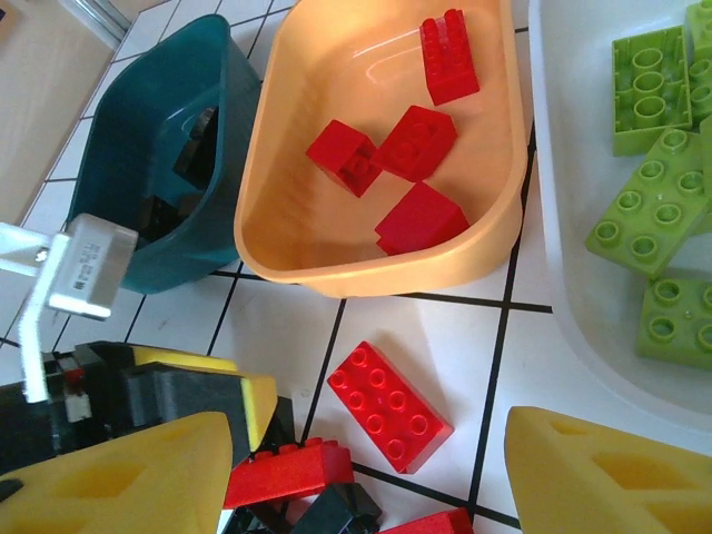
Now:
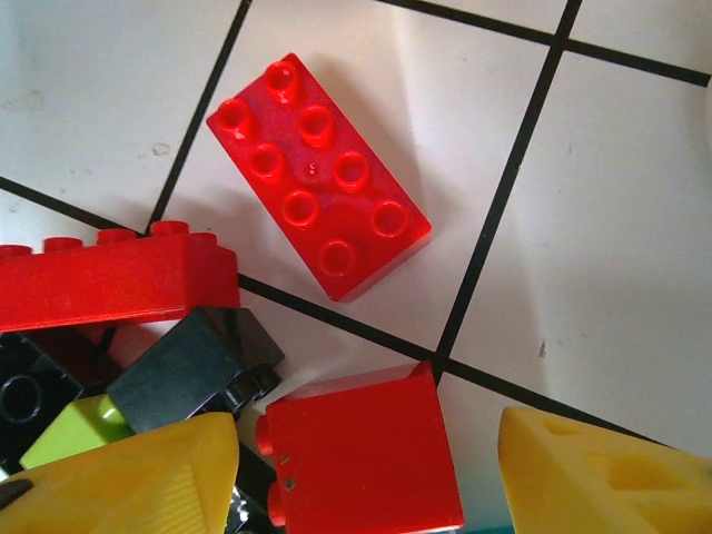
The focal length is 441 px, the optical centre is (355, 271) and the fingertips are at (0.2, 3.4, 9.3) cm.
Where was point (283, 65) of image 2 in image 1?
[359, 349]
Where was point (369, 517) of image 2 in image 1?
out of view
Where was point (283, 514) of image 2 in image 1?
out of view
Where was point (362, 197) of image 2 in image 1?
[403, 414]
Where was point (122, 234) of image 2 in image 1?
[291, 447]
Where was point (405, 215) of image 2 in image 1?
[426, 421]
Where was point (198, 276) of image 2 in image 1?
[329, 466]
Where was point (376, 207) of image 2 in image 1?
[411, 419]
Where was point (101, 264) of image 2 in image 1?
[282, 464]
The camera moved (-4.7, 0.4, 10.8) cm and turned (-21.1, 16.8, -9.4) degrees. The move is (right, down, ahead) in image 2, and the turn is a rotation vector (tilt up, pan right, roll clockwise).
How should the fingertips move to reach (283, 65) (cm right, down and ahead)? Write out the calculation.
Match in image 1: (359, 349)
Lens distortion: small
With the camera's turn undone = (359, 349) rotated by (21.1, -16.8, 9.4) degrees = (225, 172)
Shift in y = 172 - 65 = 107 px
Pixels from centre = 172 - 271 = -99 px
Depth = (focal length * move down - pixels from centre * move ahead) / shift = (441 * 0.4 - (-99) * 10.8) / 107 = (176.4 - (-1069.2)) / 107 = 1245.6 / 107 = 11.6 cm
Right of the camera = (x - centre x) * depth / focal length = (283 - 355) * 11.6 / 441 = -1.9 cm
Down from the camera = (y - centre y) * depth / focal length = (65 - 271) * 11.6 / 441 = -5.4 cm
From the fingertips = (right, down, depth) - fingertips = (-1.9, -5.4, 11.6) - (0.2, 3.4, 9.3) = (-2.1, -8.8, 2.3) cm
If I closed now, would that point be between the fingertips? no
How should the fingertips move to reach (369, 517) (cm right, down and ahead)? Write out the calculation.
Match in image 1: out of view, so can't triangulate
Depth by eye: about 9.3 cm
Right of the camera = (x - centre x) * depth / focal length = (369 - 355) * 9.3 / 441 = 0.3 cm
Down from the camera = (y - centre y) * depth / focal length = (517 - 271) * 9.3 / 441 = 5.2 cm
From the fingertips = (right, down, depth) - fingertips = (0.3, 5.2, 9.3) - (0.2, 3.4, 9.3) = (0.1, 1.8, 0.0) cm
If I closed now, would that point be between the fingertips? maybe
